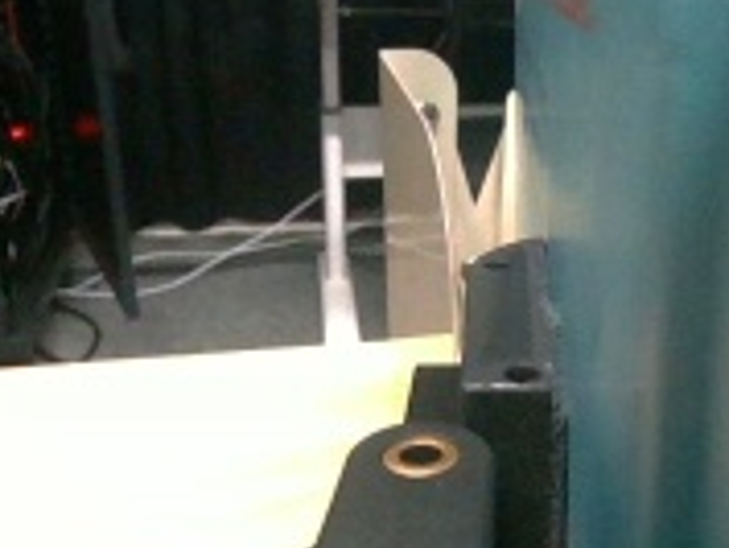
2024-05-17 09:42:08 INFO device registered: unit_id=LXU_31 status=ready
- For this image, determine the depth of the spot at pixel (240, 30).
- Approx. 202.3 cm
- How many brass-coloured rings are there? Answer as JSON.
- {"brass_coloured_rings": 1}
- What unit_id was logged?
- The logged unit_id is LXU_31.
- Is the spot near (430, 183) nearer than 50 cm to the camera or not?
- Yes
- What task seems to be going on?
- Unclear; perhaps a gripper working close to a blue-green surface.
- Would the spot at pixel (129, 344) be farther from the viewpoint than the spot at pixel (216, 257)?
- No
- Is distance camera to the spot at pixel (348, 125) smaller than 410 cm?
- Yes
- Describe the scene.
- Dark gripper parts and a pale, curved, pointed piece stand beside a blue-green surface on the right. A bright, pale tabletop fills the lower left. Behind it are a white upright post, loose white cables on a grey floor, dark curtains and small red lights.
